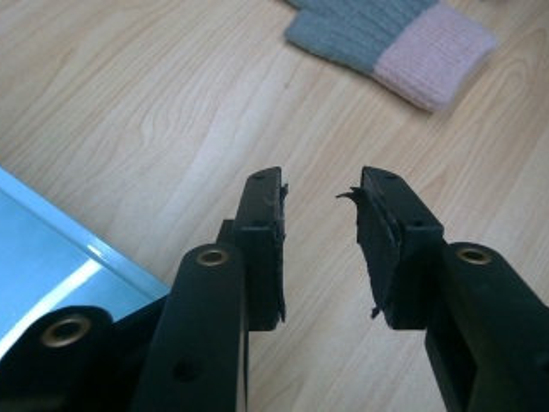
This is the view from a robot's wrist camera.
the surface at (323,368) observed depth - 19 centimetres
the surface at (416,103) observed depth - 23 centimetres
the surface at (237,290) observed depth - 7 centimetres
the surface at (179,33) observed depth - 25 centimetres
